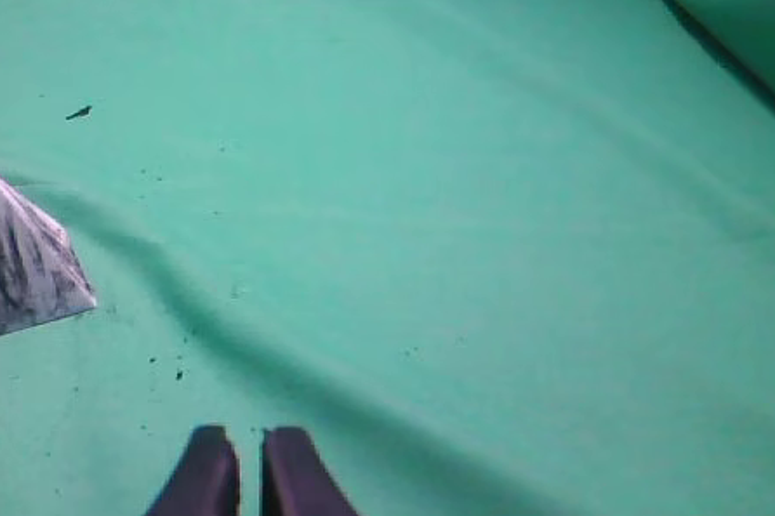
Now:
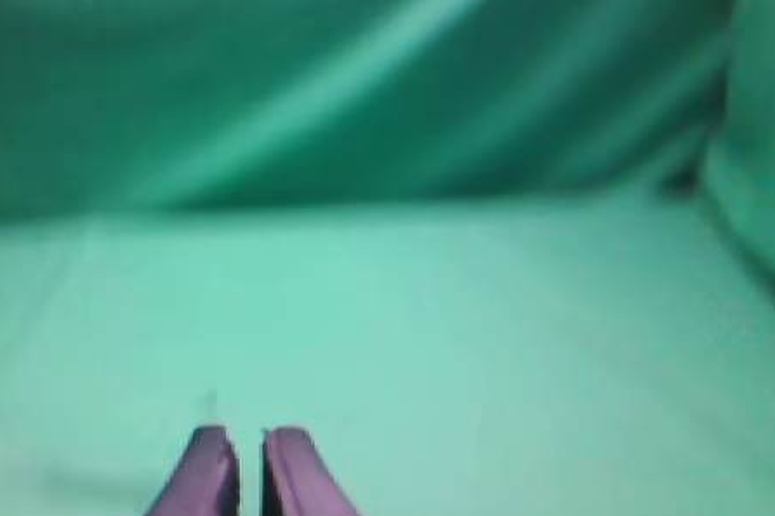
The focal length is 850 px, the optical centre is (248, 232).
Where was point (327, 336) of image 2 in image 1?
[234, 4]
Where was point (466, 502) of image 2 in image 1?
[368, 150]
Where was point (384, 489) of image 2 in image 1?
[280, 133]
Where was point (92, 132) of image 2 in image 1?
out of view
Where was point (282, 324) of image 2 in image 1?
out of view
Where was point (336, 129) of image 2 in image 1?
out of view
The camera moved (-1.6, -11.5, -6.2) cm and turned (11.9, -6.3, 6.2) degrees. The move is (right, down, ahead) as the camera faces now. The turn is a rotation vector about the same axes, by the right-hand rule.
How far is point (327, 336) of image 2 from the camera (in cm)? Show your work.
In image 1: (234, 4)
Lens distortion: small
Without the rotation = (234, 4) rotated by (-11.9, 6.3, -6.2) degrees = (312, 183)
Disparity in y = 183 - 336 = -153 px
Pixels from centre = 183 - 232 = -49 px
Depth = (focal length * move down - pixels from centre * move ahead) / disparity = (850 * (-11.5) - (-49) * (-6.2)) / (-153) = (-9775 - 303.8) / (-153) = -10078.8 / (-153) = 65.9 cm
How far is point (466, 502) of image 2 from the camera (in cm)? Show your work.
In image 1: (368, 150)
Lens distortion: small
Without the rotation = (368, 150) rotated by (-11.9, 6.3, -6.2) degrees = (465, 309)
Disparity in y = 309 - 502 = -193 px
Pixels from centre = 309 - 232 = 77 px
Depth = (focal length * move down - pixels from centre * move ahead) / disparity = (850 * (-11.5) - 77 * (-6.2)) / (-193) = (-9775 - (-477.4)) / (-193) = -9297.6 / (-193) = 48.2 cm
